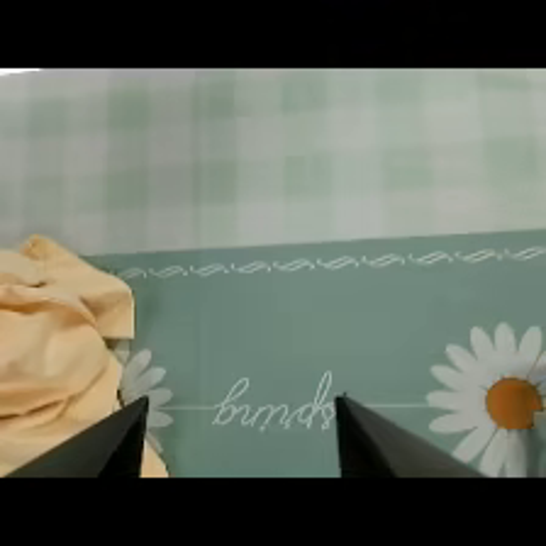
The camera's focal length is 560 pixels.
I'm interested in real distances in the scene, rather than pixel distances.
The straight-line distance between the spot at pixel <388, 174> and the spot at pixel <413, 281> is 3.6 inches.
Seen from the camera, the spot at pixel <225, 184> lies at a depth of 18.7 inches.
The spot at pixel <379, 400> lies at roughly 16.6 inches from the camera.
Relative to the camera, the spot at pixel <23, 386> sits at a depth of 16.7 inches.
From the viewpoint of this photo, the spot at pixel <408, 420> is 16.3 inches away.
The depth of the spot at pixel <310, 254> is 17.7 inches.
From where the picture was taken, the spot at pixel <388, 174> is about 17.8 inches away.
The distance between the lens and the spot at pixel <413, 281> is 17.1 inches.
